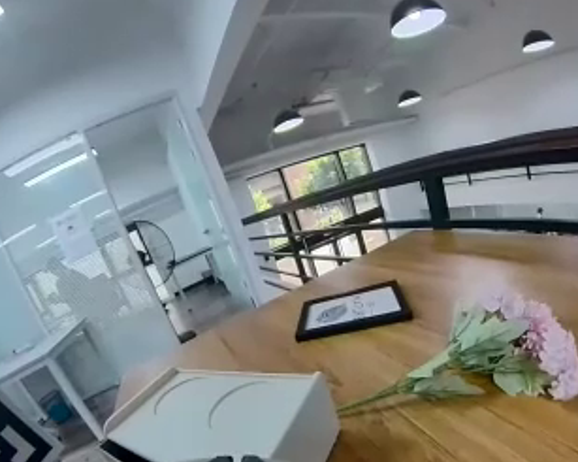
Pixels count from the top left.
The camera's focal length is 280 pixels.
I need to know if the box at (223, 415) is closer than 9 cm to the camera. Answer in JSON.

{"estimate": false}

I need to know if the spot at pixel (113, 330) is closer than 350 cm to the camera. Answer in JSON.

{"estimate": true}

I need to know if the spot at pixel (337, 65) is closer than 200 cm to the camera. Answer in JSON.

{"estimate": false}

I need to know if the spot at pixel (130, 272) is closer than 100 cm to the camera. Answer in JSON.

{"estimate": false}

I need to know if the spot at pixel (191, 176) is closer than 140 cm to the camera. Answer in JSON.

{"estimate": false}

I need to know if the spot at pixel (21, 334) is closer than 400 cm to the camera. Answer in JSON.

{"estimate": true}

